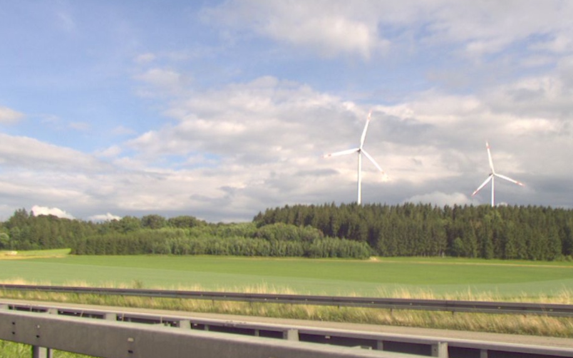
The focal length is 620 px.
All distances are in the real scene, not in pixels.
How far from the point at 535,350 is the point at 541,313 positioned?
3.58m

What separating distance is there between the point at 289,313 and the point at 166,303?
7476mm

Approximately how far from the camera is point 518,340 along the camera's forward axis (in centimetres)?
1335

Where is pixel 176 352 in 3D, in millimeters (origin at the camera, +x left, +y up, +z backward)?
(2144, -3268, -11964)

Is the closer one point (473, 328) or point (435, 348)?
point (435, 348)

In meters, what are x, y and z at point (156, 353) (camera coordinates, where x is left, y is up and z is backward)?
(2.47, -3.23, -11.68)

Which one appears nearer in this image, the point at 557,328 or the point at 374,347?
the point at 374,347

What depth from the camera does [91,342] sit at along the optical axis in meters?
13.9

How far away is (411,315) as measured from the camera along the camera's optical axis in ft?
57.4

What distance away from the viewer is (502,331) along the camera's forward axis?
15323mm

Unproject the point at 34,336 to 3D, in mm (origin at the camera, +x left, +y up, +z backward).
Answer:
(6200, -3757, -15201)

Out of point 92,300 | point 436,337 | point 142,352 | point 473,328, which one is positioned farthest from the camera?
point 92,300

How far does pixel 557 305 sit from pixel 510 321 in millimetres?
1953

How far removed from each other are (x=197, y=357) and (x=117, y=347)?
102 inches

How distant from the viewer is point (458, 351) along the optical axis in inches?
460

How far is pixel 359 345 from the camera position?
12.8 m

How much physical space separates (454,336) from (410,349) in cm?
286

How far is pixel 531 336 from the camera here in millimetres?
14662

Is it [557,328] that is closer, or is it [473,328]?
[557,328]

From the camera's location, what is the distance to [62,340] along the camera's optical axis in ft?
47.3

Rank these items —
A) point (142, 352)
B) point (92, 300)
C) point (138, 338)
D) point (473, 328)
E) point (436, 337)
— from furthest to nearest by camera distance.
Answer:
point (92, 300) > point (473, 328) > point (436, 337) > point (142, 352) > point (138, 338)

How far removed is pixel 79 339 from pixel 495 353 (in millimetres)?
9233

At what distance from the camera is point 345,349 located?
39.8 ft
